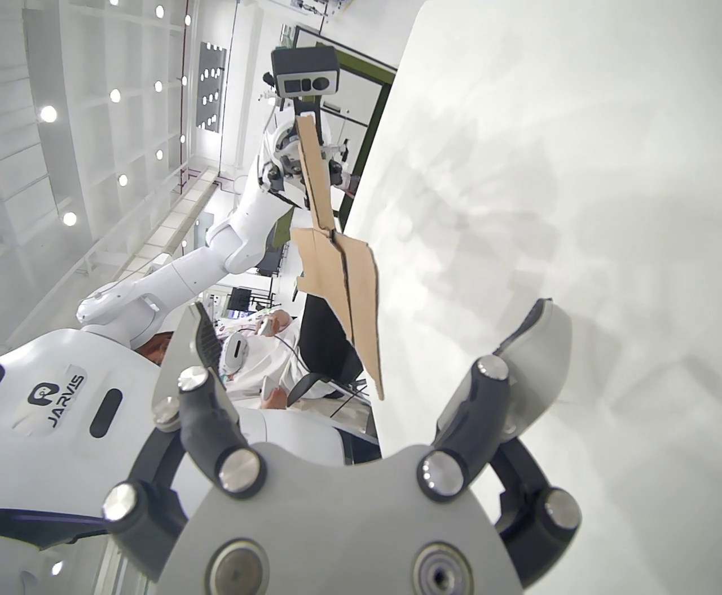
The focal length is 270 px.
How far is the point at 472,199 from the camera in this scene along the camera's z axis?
0.300m

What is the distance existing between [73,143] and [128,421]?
5.933m

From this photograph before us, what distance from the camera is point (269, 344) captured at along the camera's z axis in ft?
3.313

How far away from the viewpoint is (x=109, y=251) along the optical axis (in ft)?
16.480

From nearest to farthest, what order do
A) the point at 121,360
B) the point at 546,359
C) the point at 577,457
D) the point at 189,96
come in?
the point at 546,359 < the point at 577,457 < the point at 121,360 < the point at 189,96

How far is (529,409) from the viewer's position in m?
0.070

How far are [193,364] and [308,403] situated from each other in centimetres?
98.1

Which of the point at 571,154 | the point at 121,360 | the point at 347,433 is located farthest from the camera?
the point at 347,433

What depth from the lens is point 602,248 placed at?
17.1 centimetres

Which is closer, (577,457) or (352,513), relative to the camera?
(352,513)

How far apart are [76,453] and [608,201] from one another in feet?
1.962

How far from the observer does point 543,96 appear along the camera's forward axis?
0.225 meters

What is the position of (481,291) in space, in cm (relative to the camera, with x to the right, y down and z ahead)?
(13.0, 0.9, 27.1)

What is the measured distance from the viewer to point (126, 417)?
1.187ft

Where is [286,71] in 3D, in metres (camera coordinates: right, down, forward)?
(-0.067, -0.206, 0.254)

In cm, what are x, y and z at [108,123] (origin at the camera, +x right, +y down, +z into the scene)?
(-438.4, -282.3, 442.1)

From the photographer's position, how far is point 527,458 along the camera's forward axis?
7.3 centimetres

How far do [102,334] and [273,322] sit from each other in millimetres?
609

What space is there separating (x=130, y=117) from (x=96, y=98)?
788mm

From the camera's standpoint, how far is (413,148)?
1.470ft

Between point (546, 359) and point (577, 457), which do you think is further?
point (577, 457)

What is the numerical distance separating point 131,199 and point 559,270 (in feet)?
23.803

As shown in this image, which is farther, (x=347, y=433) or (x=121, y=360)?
(x=347, y=433)
